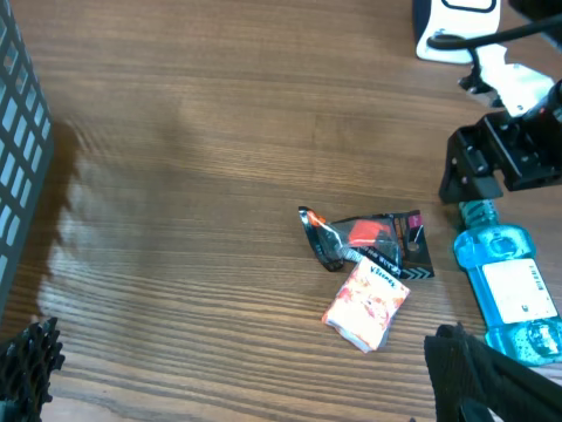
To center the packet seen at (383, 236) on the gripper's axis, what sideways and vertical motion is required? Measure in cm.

Right 14.3 cm, then down 11.8 cm.

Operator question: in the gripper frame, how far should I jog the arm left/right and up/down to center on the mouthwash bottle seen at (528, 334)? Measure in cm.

Right 25.5 cm, then down 17.2 cm.

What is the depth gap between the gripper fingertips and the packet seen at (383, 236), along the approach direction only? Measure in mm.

264 mm.

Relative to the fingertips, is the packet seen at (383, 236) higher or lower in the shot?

Higher.

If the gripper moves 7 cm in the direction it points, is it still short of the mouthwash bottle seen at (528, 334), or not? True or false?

True.

